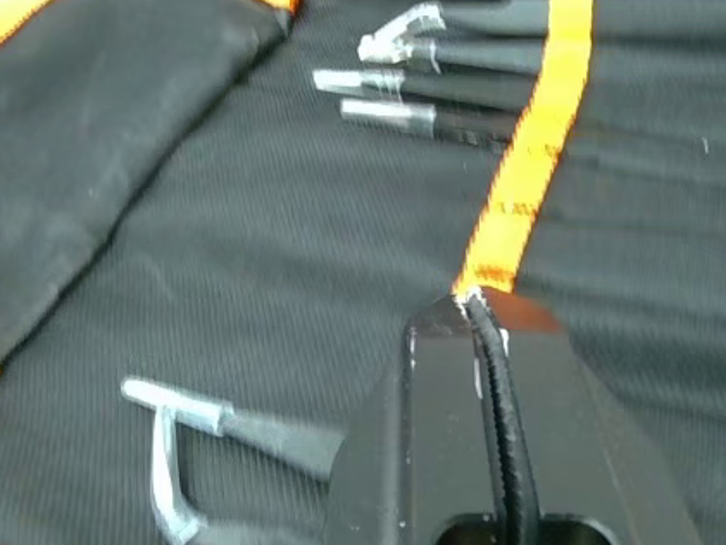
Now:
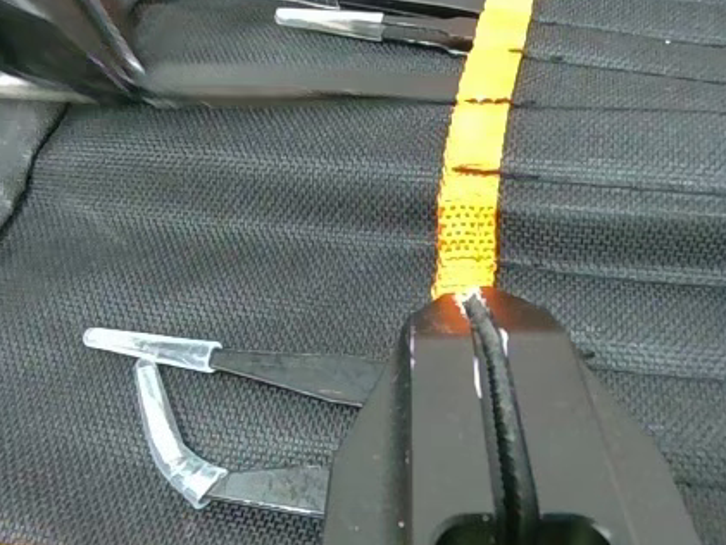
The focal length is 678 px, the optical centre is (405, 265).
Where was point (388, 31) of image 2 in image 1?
[440, 128]
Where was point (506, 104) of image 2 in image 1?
[535, 204]
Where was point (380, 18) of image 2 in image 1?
[433, 114]
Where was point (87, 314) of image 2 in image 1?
[132, 364]
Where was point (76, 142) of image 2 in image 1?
[158, 206]
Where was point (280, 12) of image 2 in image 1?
[345, 104]
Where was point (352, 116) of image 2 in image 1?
[389, 209]
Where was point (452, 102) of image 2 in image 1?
[485, 200]
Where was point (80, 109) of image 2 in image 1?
[166, 176]
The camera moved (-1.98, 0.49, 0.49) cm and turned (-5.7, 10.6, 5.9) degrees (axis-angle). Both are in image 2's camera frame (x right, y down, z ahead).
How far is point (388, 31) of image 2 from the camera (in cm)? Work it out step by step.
Same point in image 1: (440, 128)
Lens distortion: small
With the camera's turn undone = (440, 128) rotated by (5.7, -10.6, -5.9) degrees = (295, 58)
Shift in x = 295 − 388 = -93 px
Pixels from centre = 295 − 405 = -110 px
Depth = (focal length × move right − pixels from centre × move ahead) / shift = (678 × (-1.98) − (-110) × 0.49) / (-93) = (-1342.44 − (-53.9)) / (-93) = -1288.54 / (-93) = 13.9 cm
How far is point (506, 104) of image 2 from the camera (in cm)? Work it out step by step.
Same point in image 1: (535, 204)
Lens distortion: small
With the camera's turn undone = (535, 204) rotated by (5.7, -10.6, -5.9) degrees = (399, 130)
Shift in x = 399 − 506 = -107 px
Pixels from centre = 399 − 405 = -6 px
Depth = (focal length × move right − pixels from centre × move ahead) / shift = (678 × (-1.98) − (-6) × 0.49) / (-107) = (-1342.44 − (-2.94)) / (-107) = -1339.5 / (-107) = 12.5 cm
